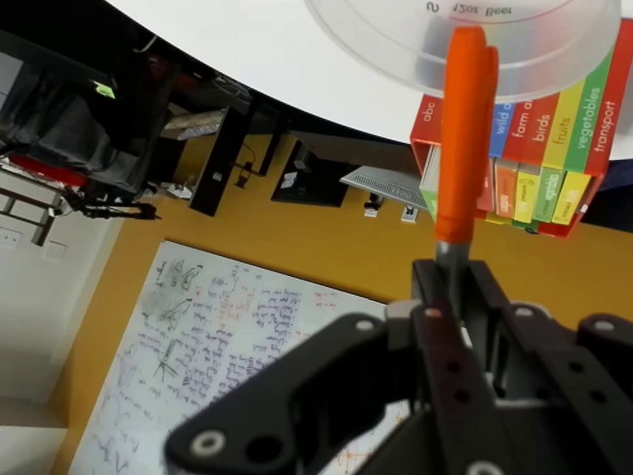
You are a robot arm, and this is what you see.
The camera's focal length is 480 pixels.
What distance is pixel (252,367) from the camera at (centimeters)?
about 260.0 centimeters
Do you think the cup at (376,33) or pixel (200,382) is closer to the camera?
the cup at (376,33)
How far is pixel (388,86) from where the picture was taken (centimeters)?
about 43.3 centimeters
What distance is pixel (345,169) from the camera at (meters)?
about 2.225 meters
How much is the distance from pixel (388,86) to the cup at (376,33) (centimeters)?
about 26.4 centimeters
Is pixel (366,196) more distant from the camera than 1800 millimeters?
yes
